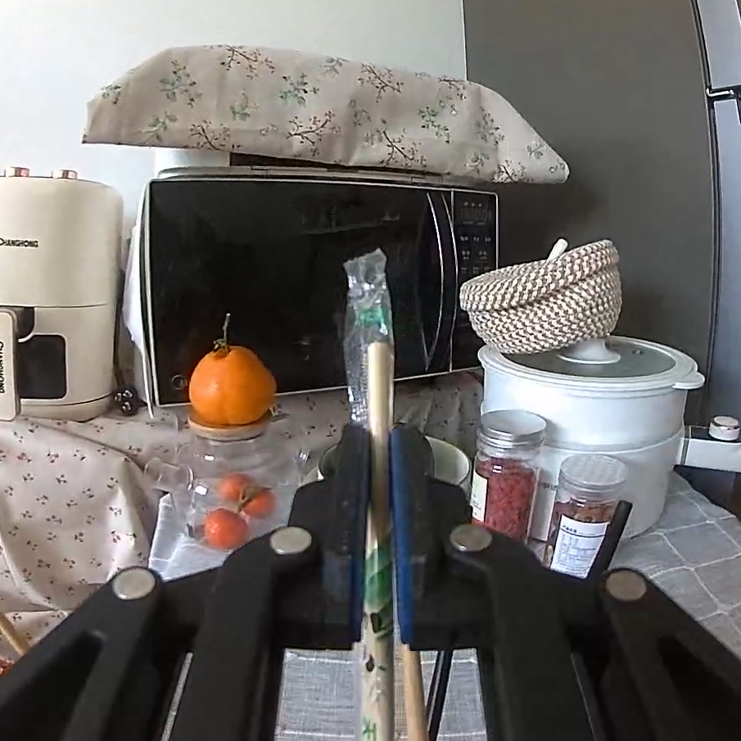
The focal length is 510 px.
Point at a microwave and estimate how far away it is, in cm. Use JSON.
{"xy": [257, 244], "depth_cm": 52.7}
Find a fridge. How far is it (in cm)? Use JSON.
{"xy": [680, 82], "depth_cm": 54.8}
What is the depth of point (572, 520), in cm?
35.2
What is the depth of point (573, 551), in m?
0.352
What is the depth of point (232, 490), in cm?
50.5
